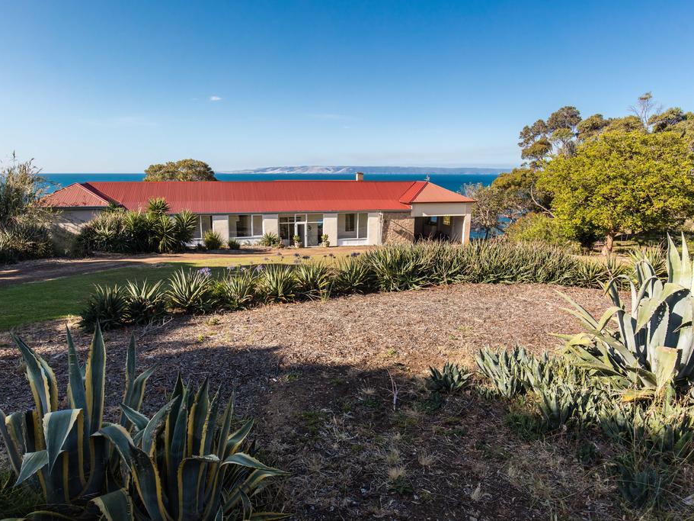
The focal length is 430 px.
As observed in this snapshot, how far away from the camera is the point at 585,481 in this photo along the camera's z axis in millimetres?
3087

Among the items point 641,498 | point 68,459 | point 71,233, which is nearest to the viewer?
point 68,459

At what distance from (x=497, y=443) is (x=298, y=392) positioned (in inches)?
77.1

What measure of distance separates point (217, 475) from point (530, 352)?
433 cm

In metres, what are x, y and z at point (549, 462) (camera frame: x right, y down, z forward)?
(1.55, 1.54, 3.30)

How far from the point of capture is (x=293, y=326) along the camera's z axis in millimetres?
6751

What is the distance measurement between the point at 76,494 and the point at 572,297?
8.95 m

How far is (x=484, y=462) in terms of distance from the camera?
335 cm

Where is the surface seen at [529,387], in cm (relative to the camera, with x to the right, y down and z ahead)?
(182, 126, 430)

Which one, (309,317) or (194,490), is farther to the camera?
(309,317)

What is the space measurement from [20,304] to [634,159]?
2196 cm

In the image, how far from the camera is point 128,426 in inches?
101

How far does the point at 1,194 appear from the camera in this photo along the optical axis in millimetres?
19039

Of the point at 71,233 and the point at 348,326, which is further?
the point at 71,233

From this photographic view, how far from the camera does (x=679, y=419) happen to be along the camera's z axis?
3590mm

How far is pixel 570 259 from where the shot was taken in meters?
10.6

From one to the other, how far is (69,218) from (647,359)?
91.0 feet

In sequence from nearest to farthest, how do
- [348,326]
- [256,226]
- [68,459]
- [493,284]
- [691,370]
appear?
1. [68,459]
2. [691,370]
3. [348,326]
4. [493,284]
5. [256,226]

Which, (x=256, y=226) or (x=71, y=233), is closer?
(x=71, y=233)

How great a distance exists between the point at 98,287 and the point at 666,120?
4304cm

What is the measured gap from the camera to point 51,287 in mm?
11380

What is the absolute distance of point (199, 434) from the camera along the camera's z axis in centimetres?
218

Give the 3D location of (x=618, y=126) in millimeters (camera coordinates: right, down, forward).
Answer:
(22923, -11297, 36372)
